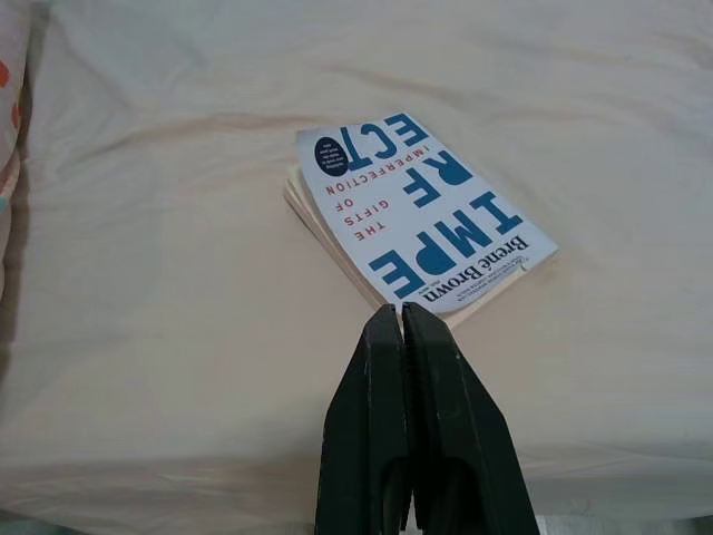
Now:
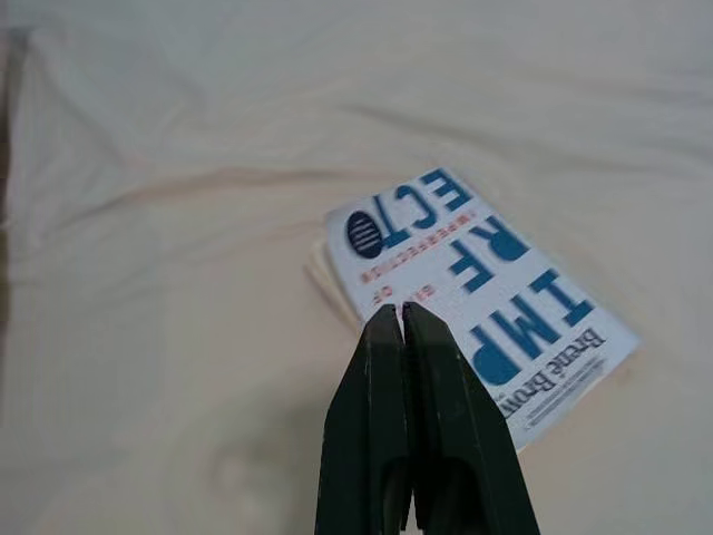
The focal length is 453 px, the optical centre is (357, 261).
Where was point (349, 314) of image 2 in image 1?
[318, 229]
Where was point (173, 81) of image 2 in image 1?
[177, 47]
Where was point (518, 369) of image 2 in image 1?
[454, 264]
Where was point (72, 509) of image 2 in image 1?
[78, 380]
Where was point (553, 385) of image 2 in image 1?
[480, 275]
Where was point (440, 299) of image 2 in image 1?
[393, 211]
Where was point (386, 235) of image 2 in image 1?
[350, 160]
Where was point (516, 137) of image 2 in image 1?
[472, 92]
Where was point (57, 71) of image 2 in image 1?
[74, 38]
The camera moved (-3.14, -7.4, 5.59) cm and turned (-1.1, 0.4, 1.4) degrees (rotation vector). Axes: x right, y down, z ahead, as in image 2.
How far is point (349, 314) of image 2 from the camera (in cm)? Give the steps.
In image 1: (318, 229)
Lens distortion: small
Corrected for the turn = (318, 229) rotated by (1.1, -0.4, -1.4) degrees = (314, 221)
Parallax in y = 221 − 314 = -93 px
Pixels from centre = 221 − 261 = -40 px
Depth = (focal length × move down − pixels from centre × move ahead) / parallax = (453 × (-7.4) − (-40) × 5.59) / (-93) = (-3352.2 − (-223.6)) / (-93) = -3128.6 / (-93) = 33.6 cm
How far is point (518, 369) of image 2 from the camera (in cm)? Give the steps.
In image 1: (454, 264)
Lens distortion: small
Corrected for the turn = (454, 264) rotated by (1.1, -0.4, -1.4) degrees = (451, 253)
Parallax in y = 253 − 369 = -116 px
Pixels from centre = 253 − 261 = -8 px
Depth = (focal length × move down − pixels from centre × move ahead) / parallax = (453 × (-7.4) − (-8) × 5.59) / (-116) = (-3352.2 − (-44.72)) / (-116) = -3307.48 / (-116) = 28.5 cm
